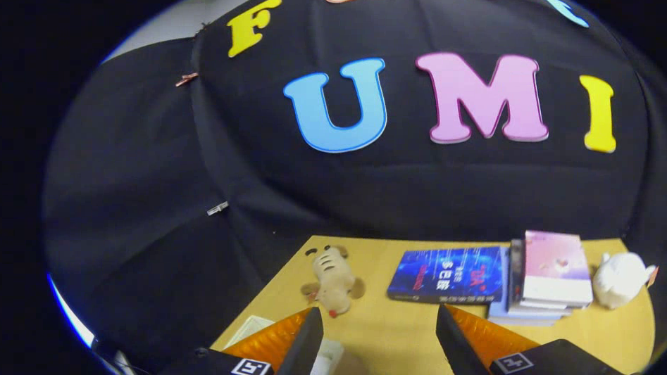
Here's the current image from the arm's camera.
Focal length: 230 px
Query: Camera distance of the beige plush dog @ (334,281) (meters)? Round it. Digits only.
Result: 0.54
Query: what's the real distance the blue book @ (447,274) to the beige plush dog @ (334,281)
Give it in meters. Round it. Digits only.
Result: 0.28
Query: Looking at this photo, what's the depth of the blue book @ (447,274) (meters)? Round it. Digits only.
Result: 0.44
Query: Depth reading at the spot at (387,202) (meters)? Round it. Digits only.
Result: 0.76
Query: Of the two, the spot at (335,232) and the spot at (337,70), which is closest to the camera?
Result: spot at (337,70)
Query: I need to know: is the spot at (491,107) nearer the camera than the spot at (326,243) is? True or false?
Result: true
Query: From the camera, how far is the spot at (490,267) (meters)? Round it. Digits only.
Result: 0.40
